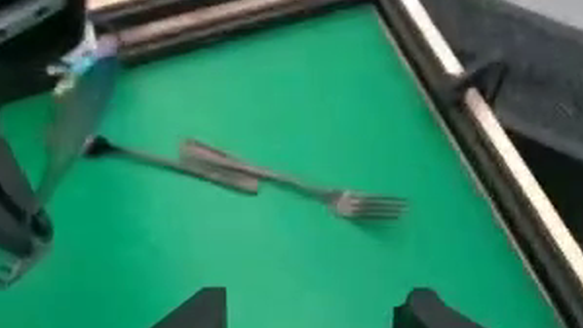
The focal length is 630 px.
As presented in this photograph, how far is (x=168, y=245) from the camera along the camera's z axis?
51.3cm

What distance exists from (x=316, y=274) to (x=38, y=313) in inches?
8.73

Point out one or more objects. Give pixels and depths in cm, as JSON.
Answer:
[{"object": "dark fork", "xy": [272, 180], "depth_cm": 54.9}]

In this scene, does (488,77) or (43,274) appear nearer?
(43,274)

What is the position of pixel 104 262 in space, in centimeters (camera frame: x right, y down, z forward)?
(-15.3, 8.0, 50.2)

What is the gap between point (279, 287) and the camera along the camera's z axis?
1.625 feet

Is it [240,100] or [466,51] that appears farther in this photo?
[466,51]

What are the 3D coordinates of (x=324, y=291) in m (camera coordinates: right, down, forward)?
(0.025, 0.101, 0.495)

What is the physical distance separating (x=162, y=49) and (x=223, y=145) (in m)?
0.124

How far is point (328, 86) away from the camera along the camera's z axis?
23.95 inches

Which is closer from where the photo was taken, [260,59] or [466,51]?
[260,59]

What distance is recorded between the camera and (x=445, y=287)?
0.499 metres

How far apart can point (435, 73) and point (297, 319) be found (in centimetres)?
26.8

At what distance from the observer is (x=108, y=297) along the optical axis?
48.5 cm

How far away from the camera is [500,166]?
0.546 m

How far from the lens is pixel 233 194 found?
0.541 m

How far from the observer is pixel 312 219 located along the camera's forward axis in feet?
1.738

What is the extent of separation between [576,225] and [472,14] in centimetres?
37.3
